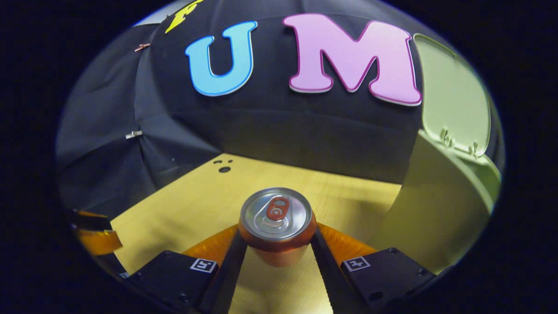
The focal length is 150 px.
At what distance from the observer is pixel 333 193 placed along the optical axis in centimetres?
45.7

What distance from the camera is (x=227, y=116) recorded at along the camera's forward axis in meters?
0.535

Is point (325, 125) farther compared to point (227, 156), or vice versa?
point (227, 156)

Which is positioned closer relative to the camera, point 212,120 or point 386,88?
point 386,88

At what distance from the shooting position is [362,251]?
7.3 centimetres

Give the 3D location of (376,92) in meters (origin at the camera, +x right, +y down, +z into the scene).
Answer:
(0.246, -0.187, 0.290)

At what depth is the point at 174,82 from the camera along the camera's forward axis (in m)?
0.433

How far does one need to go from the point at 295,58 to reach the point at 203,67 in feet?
1.028

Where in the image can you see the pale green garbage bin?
(428, 213)

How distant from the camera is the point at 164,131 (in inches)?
24.51

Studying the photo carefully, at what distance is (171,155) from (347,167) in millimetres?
883

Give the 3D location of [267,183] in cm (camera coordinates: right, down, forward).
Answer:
(-4.1, 10.8, 52.8)

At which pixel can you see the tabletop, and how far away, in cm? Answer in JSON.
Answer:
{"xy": [187, 205], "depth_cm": 41.1}

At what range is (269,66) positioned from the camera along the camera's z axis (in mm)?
354

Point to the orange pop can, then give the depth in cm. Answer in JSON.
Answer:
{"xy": [277, 223], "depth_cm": 10.5}

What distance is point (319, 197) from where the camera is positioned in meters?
0.446

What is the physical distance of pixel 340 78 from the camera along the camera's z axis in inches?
12.23

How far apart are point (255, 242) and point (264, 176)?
0.478 meters

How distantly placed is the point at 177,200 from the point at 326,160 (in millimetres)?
561

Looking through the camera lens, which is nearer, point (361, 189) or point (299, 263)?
point (299, 263)
